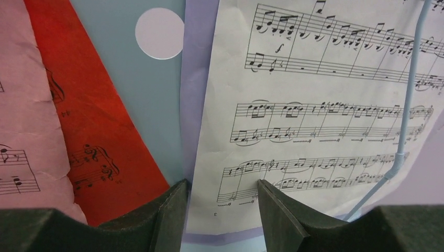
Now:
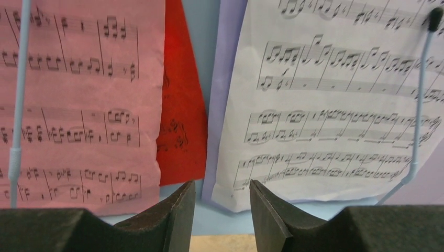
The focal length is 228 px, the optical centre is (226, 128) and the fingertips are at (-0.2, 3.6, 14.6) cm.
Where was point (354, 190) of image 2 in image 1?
[356, 200]
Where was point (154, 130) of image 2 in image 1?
[58, 164]
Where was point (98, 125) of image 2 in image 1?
out of view
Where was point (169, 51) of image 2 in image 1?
[48, 43]
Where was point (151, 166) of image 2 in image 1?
[68, 211]
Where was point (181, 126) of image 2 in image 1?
[102, 151]
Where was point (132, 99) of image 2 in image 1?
[4, 125]
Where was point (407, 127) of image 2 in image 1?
[407, 121]
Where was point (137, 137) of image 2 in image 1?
[31, 178]
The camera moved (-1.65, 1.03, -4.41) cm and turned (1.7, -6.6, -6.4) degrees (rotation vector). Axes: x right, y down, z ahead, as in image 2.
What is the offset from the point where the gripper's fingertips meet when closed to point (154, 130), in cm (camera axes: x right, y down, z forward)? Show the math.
In image 1: (58, 164)
Lens distortion: small
With the camera's turn undone = (58, 164) rotated by (-1.7, 6.6, 6.4) degrees = (92, 152)
Shift in x = 92 - 154 = -62 px
Pixels from centre = 92 - 226 = -134 px
Depth = (focal length * move right - pixels from centre * move ahead) / shift = (228 * (-1.65) - (-134) * (-4.41)) / (-62) = (-376.2 - 590.94) / (-62) = -967.14 / (-62) = 15.6 cm
Right of the camera = (x - centre x) * depth / focal length = (154 - 226) * 15.6 / 228 = -4.9 cm
Down from the camera = (y - centre y) * depth / focal length = (130 - 128) * 15.6 / 228 = 0.1 cm
Offset = (right, down, depth) - fingertips = (-4.9, 0.1, 15.6) - (-0.2, 3.6, 14.6) = (-4.7, -3.5, 1.0) cm
Between the fingers? no
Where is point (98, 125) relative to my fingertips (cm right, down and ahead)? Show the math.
In image 1: out of view, so can't triangulate
Estimated depth: about 14.4 cm
Right of the camera = (x - centre x) * depth / focal length = (98 - 226) * 14.4 / 228 = -8.1 cm
Down from the camera = (y - centre y) * depth / focal length = (125 - 128) * 14.4 / 228 = -0.2 cm
Offset = (right, down, depth) - fingertips = (-8.1, -0.2, 14.4) - (-0.2, 3.6, 14.6) = (-7.9, -3.8, -0.2) cm
Between the fingers? no
